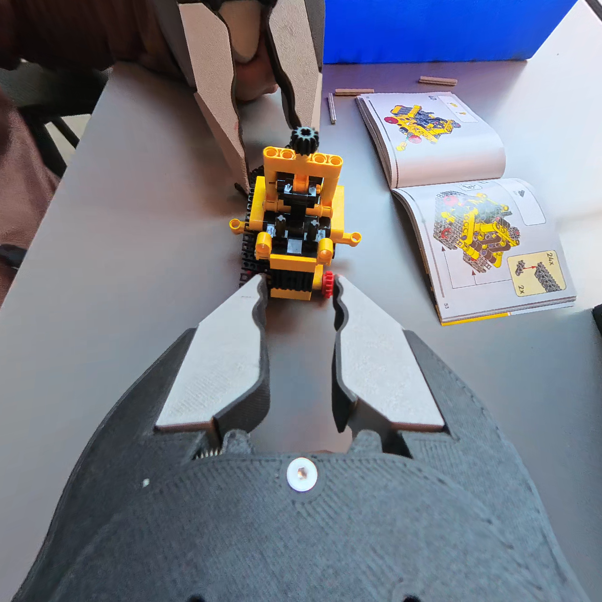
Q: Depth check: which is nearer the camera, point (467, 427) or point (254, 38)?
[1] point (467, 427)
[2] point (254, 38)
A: [1] point (467, 427)
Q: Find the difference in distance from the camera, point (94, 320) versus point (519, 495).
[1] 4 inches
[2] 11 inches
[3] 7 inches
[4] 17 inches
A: [1] 4 inches
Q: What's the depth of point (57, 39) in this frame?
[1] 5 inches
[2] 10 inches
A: [2] 10 inches
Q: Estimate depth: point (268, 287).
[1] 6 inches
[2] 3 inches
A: [1] 6 inches
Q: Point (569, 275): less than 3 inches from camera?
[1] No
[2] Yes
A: [1] No
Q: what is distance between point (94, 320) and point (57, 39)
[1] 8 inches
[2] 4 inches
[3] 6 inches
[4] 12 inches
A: [4] 12 inches
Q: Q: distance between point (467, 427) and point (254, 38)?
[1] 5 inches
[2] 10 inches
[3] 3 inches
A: [2] 10 inches
